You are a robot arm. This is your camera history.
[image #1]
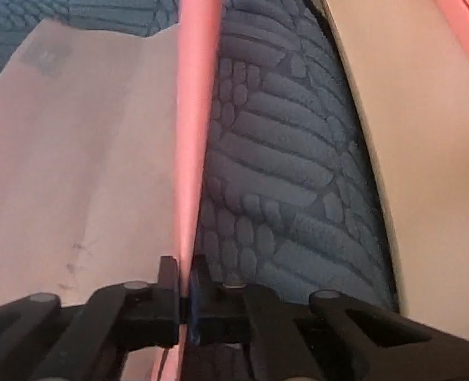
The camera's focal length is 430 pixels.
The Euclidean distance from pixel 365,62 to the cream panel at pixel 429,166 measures 0.061 metres.
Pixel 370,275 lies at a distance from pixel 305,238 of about 0.030 metres.
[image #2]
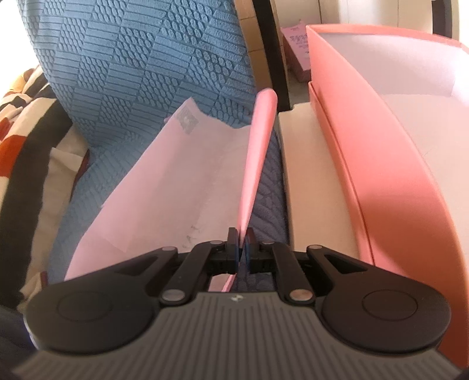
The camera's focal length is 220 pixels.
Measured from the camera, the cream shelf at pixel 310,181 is 0.218 metres away.
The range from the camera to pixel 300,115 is 0.279 metres.
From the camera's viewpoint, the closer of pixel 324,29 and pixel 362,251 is pixel 362,251.
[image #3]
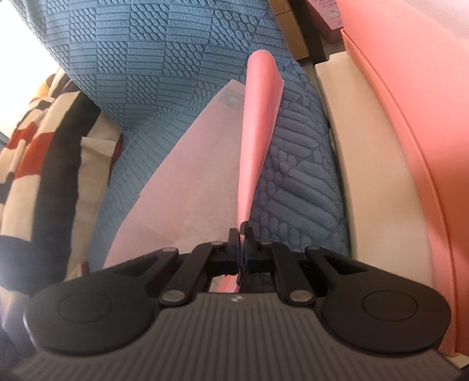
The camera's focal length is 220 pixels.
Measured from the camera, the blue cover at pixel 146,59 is 0.267 metres away.
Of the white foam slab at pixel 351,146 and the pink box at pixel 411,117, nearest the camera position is the pink box.
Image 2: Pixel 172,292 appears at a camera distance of 0.057 metres.
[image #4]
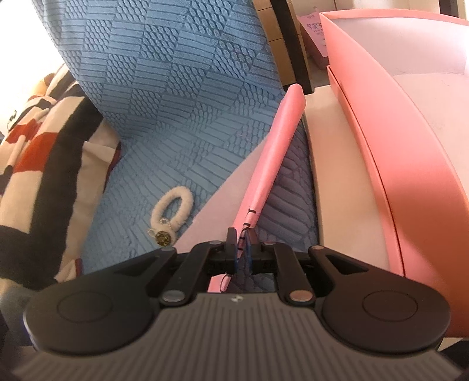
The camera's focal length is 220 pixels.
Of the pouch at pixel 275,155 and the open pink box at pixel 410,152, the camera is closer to the open pink box.
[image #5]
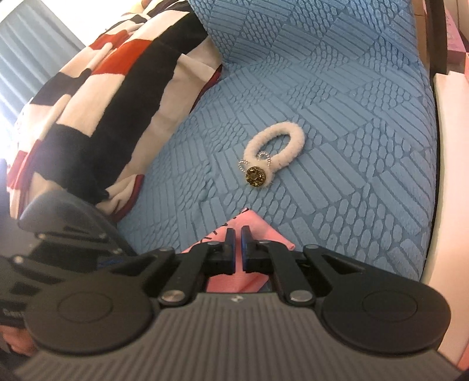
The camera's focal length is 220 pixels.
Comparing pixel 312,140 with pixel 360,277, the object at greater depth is pixel 312,140.
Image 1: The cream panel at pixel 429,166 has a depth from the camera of 0.159 metres.
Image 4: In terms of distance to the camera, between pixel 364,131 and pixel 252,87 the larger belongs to pixel 252,87.
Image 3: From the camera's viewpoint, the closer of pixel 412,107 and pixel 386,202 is pixel 412,107.
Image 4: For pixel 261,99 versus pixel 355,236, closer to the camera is pixel 355,236.
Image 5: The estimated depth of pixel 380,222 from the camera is 0.136 metres.
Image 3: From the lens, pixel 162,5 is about 0.195 metres away.
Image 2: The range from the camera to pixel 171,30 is 0.216 metres.
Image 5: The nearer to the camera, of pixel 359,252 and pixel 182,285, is pixel 182,285.
